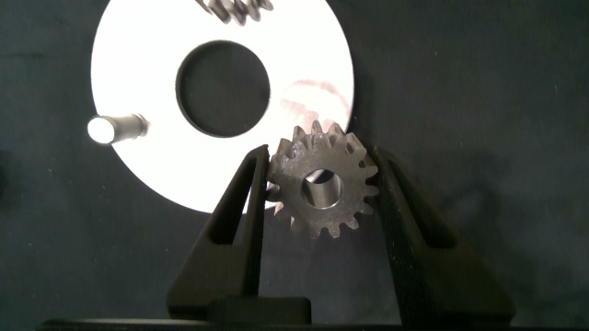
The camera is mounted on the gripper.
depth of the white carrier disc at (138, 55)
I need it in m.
0.154 m
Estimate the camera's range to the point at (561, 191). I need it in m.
0.179 m
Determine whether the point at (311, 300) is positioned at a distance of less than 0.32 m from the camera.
yes
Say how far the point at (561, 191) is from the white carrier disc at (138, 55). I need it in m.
0.254 m
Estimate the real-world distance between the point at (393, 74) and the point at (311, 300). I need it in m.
0.147 m
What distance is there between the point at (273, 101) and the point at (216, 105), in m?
0.032 m
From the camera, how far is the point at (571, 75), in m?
0.164 m
